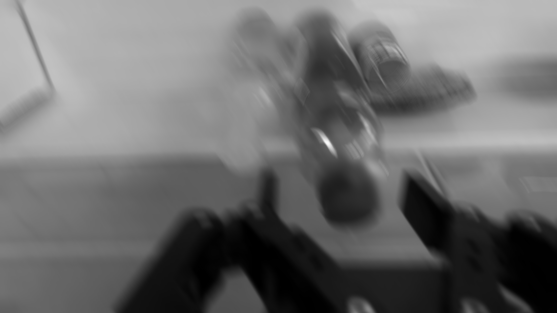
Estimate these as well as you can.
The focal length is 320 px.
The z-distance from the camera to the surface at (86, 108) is 14.1 inches.
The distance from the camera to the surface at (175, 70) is 14.0 inches.
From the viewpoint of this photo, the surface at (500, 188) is 10.2 inches away.
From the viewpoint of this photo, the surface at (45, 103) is 14.6 inches away.
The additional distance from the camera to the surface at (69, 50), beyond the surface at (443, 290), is 10.3 inches.
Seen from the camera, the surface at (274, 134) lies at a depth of 11.7 inches.
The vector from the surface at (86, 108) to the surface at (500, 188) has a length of 16.4 inches.
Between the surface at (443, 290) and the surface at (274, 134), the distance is 8.9 inches.
